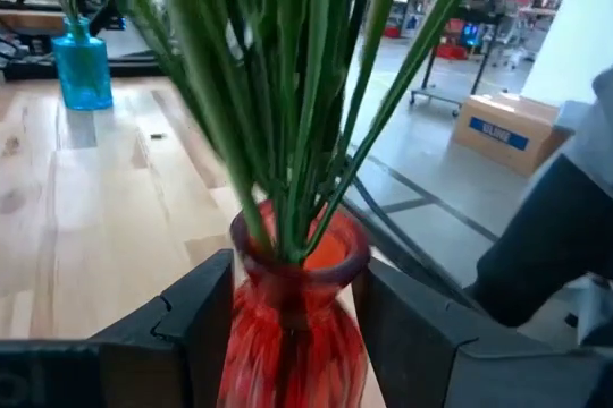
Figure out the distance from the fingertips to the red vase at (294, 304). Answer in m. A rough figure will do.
Distance is 0.02 m.
